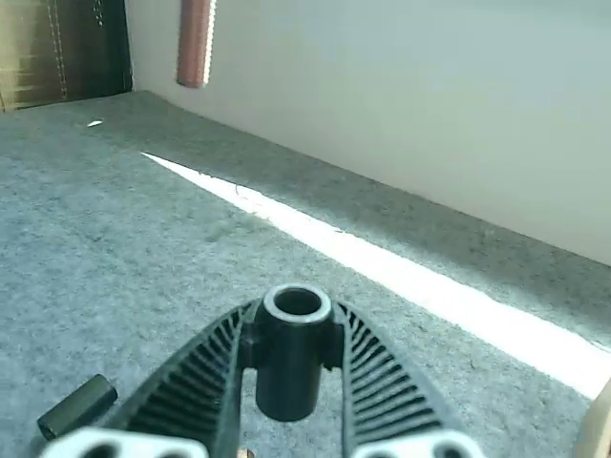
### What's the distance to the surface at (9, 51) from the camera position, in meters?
0.60m

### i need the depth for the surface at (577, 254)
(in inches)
17in

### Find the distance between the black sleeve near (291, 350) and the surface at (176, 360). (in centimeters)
3cm

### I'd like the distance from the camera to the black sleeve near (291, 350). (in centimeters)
11cm

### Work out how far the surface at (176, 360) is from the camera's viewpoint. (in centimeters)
9cm

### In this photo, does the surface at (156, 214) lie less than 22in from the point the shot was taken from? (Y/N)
Y

